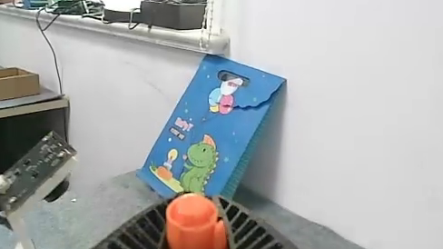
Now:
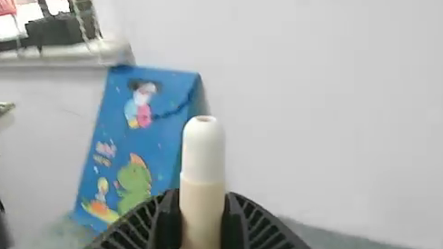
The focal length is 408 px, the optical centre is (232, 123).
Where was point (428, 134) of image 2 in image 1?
out of view
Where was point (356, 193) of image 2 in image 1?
[406, 225]
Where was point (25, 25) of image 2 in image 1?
[141, 3]
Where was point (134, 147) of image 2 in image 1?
[210, 129]
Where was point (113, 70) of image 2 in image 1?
[208, 59]
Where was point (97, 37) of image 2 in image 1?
[202, 27]
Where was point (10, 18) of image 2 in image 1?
out of view
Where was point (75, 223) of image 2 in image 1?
[141, 181]
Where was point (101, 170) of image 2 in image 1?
[174, 142]
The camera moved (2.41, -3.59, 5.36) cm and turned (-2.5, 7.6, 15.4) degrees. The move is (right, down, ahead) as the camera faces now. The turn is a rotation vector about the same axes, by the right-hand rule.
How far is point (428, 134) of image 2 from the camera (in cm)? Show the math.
Match in image 1: out of view, so can't triangulate
Depth by eye ≈ 45.5 cm
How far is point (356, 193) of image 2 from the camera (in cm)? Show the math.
Match in image 1: (406, 225)
Lens distortion: small
Without the rotation = (406, 225) rotated by (2.5, -7.6, -15.4) degrees = (362, 162)
Parallax in y = 162 − 193 = -31 px
Pixels from centre = 162 − 123 = 39 px
Depth = (focal length × move down − pixels from centre × move ahead) / parallax = (408 × (-3.59) − 39 × 5.36) / (-31) = (-1464.72 − 209.04) / (-31) = -1673.76 / (-31) = 54.0 cm
